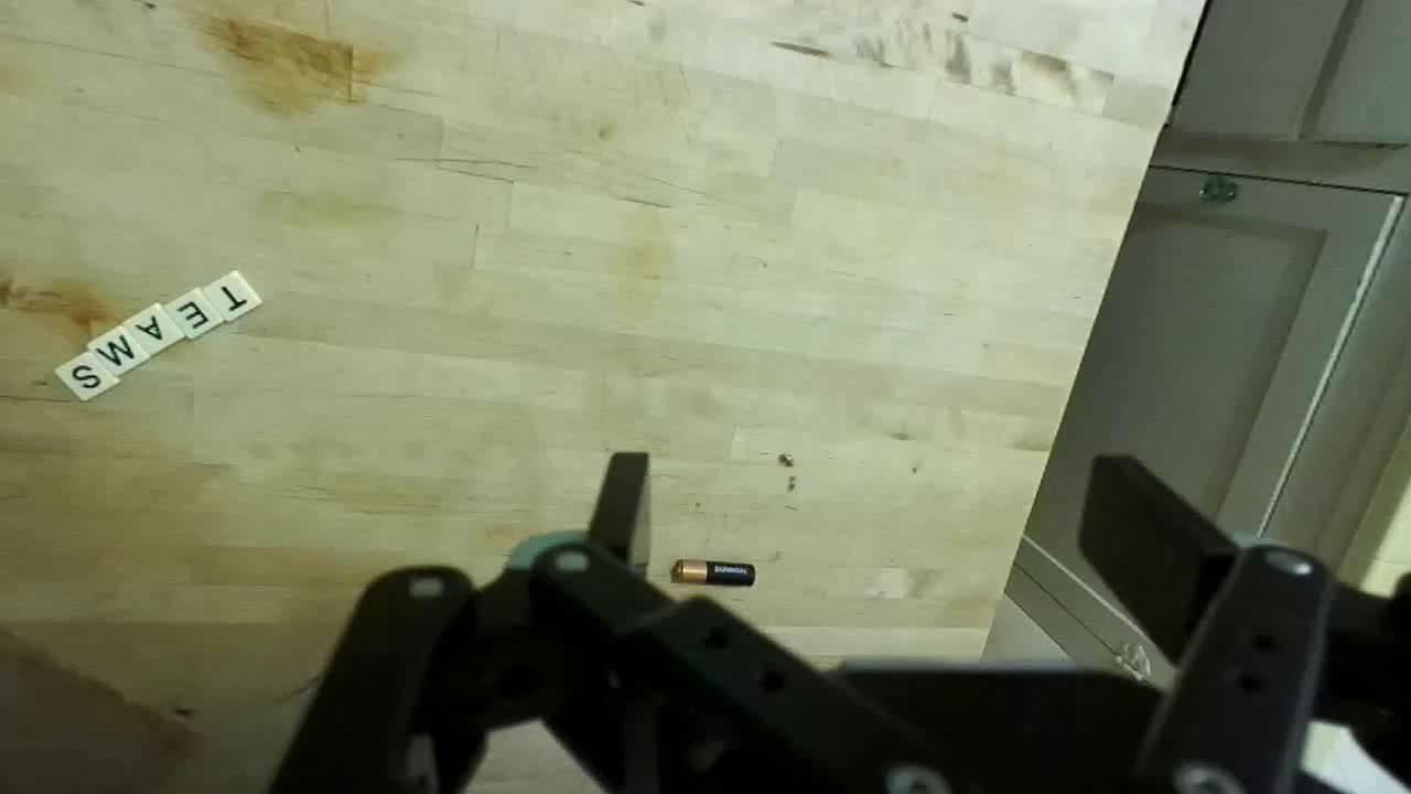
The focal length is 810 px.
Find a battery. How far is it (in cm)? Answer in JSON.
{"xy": [714, 572], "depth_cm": 49.6}
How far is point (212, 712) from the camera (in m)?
0.455
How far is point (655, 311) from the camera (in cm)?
44.2
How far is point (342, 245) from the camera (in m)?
0.390
